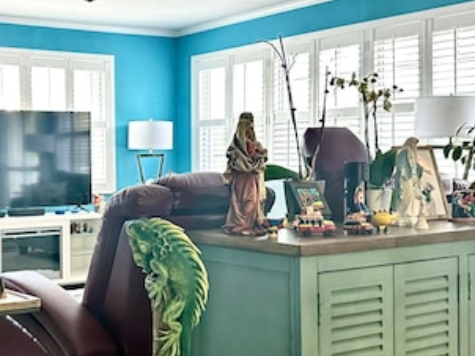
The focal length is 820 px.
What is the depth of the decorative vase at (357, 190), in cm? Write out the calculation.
Edge pixels: (356, 161), (356, 212)
Actual size ≈ 16.9 cm
Size in the image = 212 - 161 = 51 px
Depth = focal length × actual size / size in the image = 820 × 16.9 / 51 = 271.7 cm
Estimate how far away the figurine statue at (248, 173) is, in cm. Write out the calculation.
Edge pixels: (247, 111), (244, 234)
Actual size ≈ 38.1 cm
Size in the image = √((247 - 244)² + (234 - 111)²) = 123 px
Depth = focal length × actual size / size in the image = 820 × 38.1 / 123 = 254.0 cm
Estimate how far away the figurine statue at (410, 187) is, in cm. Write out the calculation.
Edge pixels: (408, 137), (411, 226)
Actual size ≈ 29.6 cm
Size in the image = √((411 - 408)² + (226 - 137)²) = 89 px
Depth = focal length × actual size / size in the image = 820 × 29.6 / 89 = 272.7 cm
